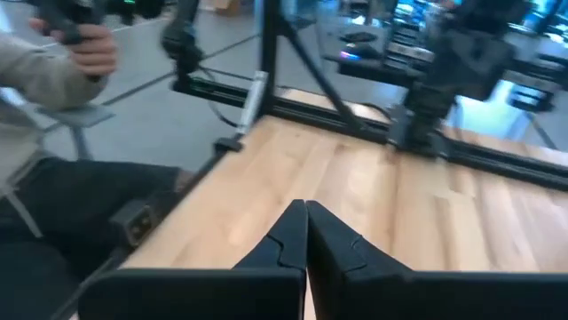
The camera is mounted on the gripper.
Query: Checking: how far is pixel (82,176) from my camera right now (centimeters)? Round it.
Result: 67 cm.
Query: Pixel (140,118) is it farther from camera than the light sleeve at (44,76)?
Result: Yep.
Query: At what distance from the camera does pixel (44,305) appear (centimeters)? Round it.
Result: 45 cm.
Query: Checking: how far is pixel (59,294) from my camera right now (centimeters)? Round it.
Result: 48 cm.
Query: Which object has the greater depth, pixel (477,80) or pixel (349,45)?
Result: Pixel (349,45).
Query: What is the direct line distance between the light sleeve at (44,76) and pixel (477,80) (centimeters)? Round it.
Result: 84 cm.
